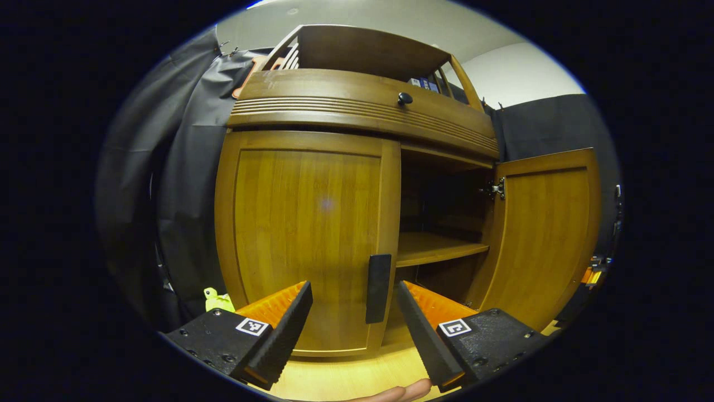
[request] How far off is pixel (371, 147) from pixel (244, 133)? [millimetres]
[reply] 186mm.
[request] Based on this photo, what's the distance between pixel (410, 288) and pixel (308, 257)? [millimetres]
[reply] 142mm.
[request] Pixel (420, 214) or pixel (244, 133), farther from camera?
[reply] Pixel (420, 214).
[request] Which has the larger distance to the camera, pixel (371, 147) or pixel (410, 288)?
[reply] Pixel (371, 147).
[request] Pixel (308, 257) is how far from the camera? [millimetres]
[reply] 221mm.
